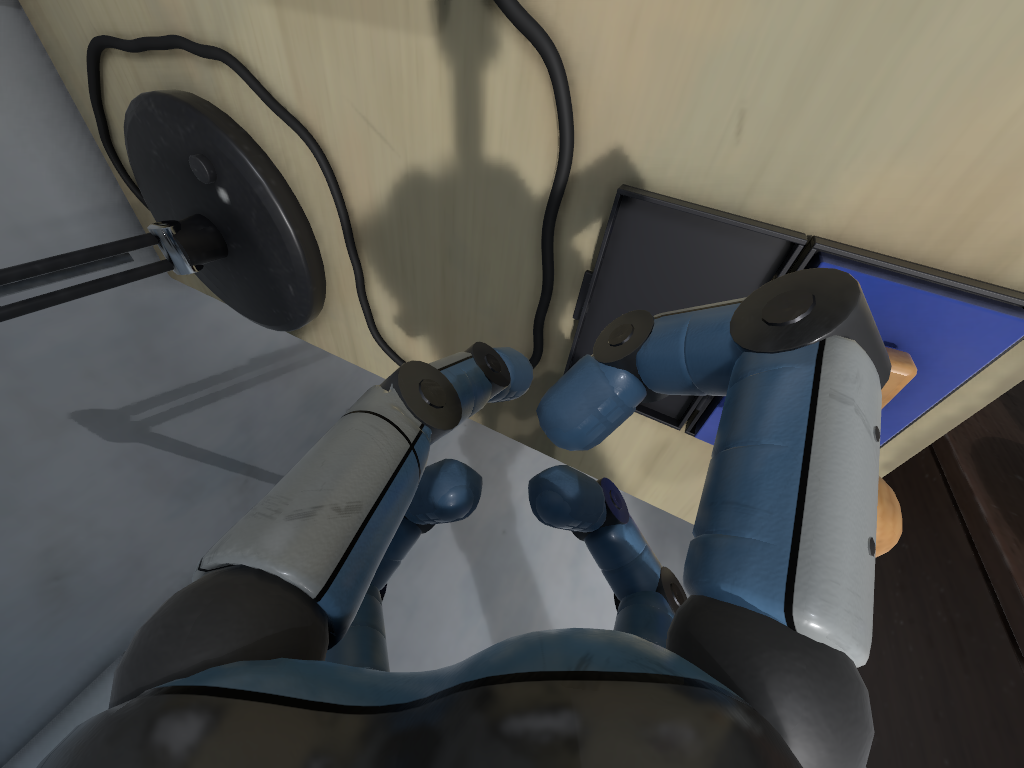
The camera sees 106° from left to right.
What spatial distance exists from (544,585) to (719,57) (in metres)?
0.705

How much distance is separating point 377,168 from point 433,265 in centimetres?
5.8

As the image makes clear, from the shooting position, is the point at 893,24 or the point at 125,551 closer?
the point at 893,24

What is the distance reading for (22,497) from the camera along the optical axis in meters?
0.371

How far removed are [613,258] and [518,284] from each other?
0.056 meters

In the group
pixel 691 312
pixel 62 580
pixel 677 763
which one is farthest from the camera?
pixel 62 580

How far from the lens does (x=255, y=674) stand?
0.034 meters

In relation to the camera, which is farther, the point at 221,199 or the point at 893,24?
the point at 221,199

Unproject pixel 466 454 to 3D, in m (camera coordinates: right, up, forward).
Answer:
(-0.099, -0.153, 0.839)

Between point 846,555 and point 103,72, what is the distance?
44.8cm

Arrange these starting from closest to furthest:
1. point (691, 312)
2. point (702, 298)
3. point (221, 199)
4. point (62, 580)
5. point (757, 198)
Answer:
point (691, 312) < point (757, 198) < point (702, 298) < point (221, 199) < point (62, 580)

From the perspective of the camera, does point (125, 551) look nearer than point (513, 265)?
No

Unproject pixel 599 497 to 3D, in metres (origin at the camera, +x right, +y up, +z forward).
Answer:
(0.027, -0.035, 0.118)

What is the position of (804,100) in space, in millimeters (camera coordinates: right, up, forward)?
(95, 92, 126)

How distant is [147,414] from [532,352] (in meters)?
0.479

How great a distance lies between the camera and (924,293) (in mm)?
130

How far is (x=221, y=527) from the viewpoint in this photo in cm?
60.7

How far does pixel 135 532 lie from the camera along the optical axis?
0.485 metres

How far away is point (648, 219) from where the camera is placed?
0.540 ft

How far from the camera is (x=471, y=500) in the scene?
4.41 inches

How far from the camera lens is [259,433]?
0.602m

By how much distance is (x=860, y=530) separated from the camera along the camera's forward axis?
0.141ft

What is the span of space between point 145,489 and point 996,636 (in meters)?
0.844
